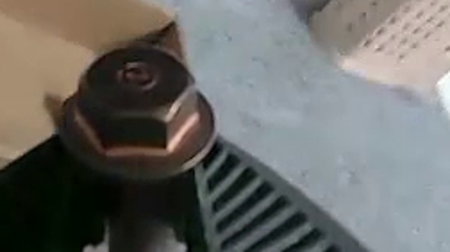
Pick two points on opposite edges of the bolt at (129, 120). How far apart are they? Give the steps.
Physical size ≈ 2.0 cm
Opposite edges: (72, 153), (193, 84)
Apparent size = √((193 - 72)² + (153 - 84)²) = 139 px
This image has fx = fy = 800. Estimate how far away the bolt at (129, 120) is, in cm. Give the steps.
Depth = focal length × physical size / apparent size = 800 × 2.0 / 139 = 11.5 cm
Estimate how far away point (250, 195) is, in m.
0.106
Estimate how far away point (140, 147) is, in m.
0.110
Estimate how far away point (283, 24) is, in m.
0.713
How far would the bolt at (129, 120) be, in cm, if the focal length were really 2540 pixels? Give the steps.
Depth = focal length × physical size / apparent size = 2540 × 2.0 / 139 = 36.5 cm
